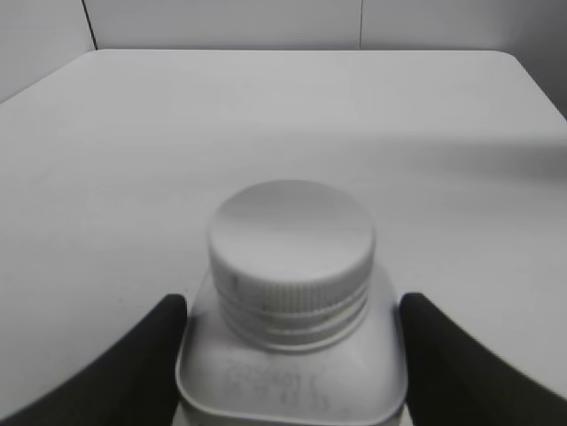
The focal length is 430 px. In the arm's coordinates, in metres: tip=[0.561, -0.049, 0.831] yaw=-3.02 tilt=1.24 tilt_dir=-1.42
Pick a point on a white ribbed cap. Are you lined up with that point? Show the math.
White ribbed cap: at (292, 241)
Where the gripper would land if lowered vertically: (293, 327)
Error right in the picture ~ 0.003 m
Error up in the picture ~ -0.003 m
Picture right, in the arm's axes = (cos(yaw), sin(yaw)) = (cos(-3.02), sin(-3.02)) = (-0.993, -0.121)
Picture up, in the arm's axes = (-sin(yaw), cos(yaw)) = (0.121, -0.993)
Move = error right * picture right + error up * picture up = 0.003 * (-0.993, -0.121) + (-0.003) * (0.121, -0.993) = (-0.003, 0.003) m
Goal = tip + move = (0.561, -0.049) + (-0.003, 0.003) = (0.558, -0.046) m
Distance to move = sqrt((-0.003)**2 + 0.003**2) = 0.004 m
Lined up (within 0.02 m)? 0.004 < 0.02, so yes
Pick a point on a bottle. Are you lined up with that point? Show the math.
Bottle: at (292, 341)
Where the gripper would land if lowered vertically: (293, 327)
Error right in the picture ~ 0.002 m
Error up in the picture ~ -0.018 m
Picture right, in the arm's axes = (cos(yaw), sin(yaw)) = (cos(-3.02), sin(-3.02)) = (-0.993, -0.121)
Picture up, in the arm's axes = (-sin(yaw), cos(yaw)) = (0.121, -0.993)
Move = error right * picture right + error up * picture up = 0.002 * (-0.993, -0.121) + (-0.018) * (0.121, -0.993) = (-0.004, 0.018) m
Goal = tip + move = (0.561, -0.049) + (-0.004, 0.018) = (0.557, -0.031) m
Distance to move = sqrt((-0.004)**2 + 0.018**2) = 0.018 m
Lined up (within 0.02 m)? 0.018 < 0.02, so yes
